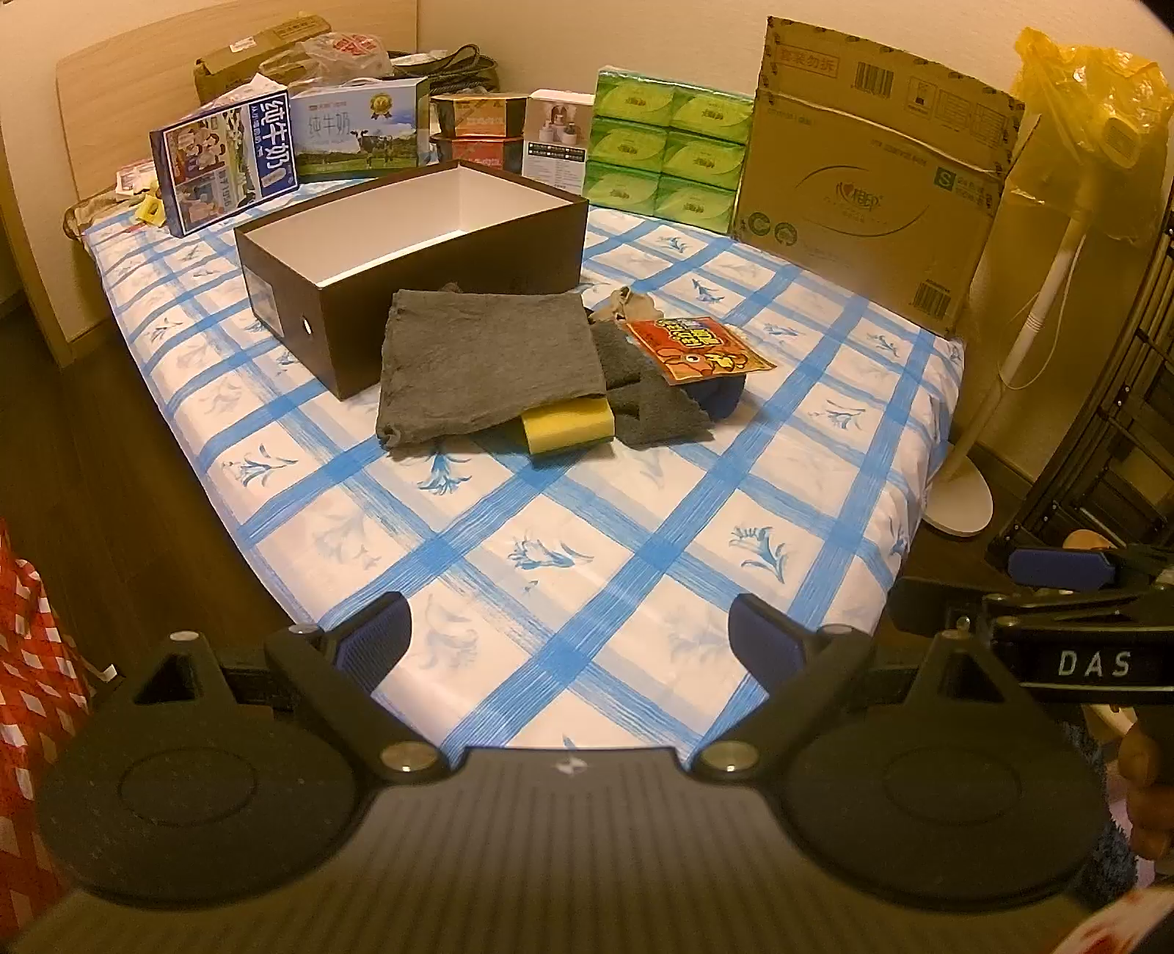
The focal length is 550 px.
Placing ten identical items end to end, which would make the longer row: ten of the yellow sponge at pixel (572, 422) or the grey cloth at pixel (467, 362)? Answer in JSON.
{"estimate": "the grey cloth"}
Suppose a gap were cut just big enough for the yellow sponge to drop through. Could the grey cloth at pixel (467, 362) be dropped through it? Answer in JSON.
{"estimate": "no"}
Would the left arm have the shorter reach to the dark box at pixel (323, 263), if arms stood at the photo's left and right edges? Answer in JSON.
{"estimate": "yes"}
